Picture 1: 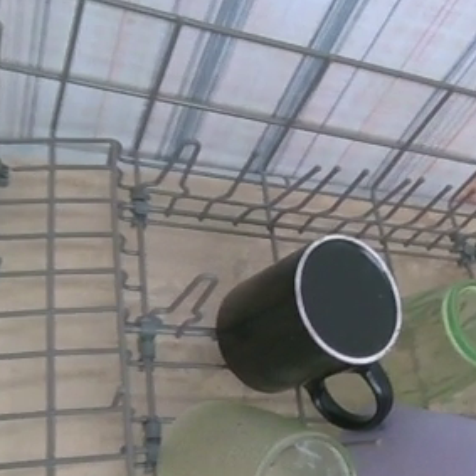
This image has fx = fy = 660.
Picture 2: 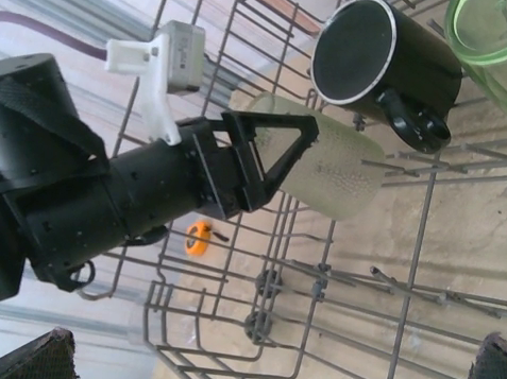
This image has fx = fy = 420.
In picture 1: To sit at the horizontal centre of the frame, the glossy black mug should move left.
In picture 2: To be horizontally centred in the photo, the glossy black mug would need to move left.
